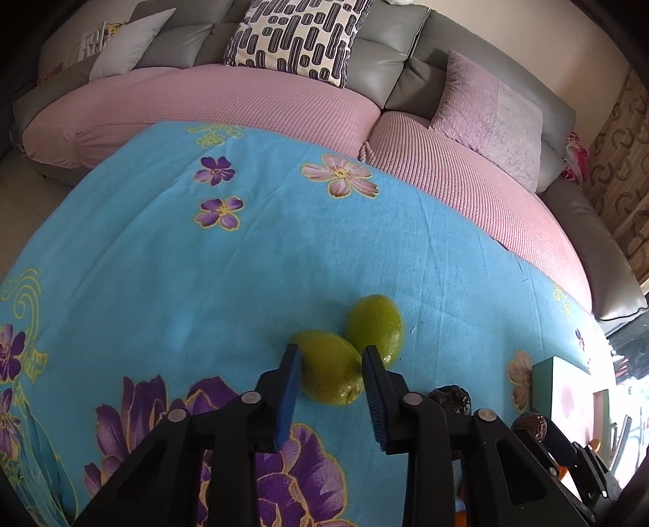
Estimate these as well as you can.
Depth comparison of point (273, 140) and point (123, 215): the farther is point (273, 140).
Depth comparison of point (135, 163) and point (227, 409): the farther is point (135, 163).
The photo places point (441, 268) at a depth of 22.9 centimetres.
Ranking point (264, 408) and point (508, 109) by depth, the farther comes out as point (508, 109).
